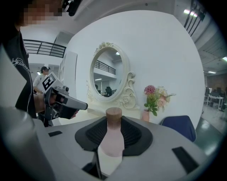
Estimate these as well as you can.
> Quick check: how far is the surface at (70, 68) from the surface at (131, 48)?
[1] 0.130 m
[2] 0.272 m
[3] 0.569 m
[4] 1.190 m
4
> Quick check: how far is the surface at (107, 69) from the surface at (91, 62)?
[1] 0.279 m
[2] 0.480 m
1
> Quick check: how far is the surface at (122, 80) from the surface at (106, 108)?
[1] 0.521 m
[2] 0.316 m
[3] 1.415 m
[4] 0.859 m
2
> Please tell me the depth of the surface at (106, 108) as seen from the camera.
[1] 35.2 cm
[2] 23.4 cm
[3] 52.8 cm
3
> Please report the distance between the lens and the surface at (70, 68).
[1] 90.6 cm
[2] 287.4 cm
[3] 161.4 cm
1
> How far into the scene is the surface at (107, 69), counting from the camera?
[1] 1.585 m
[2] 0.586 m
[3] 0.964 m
2
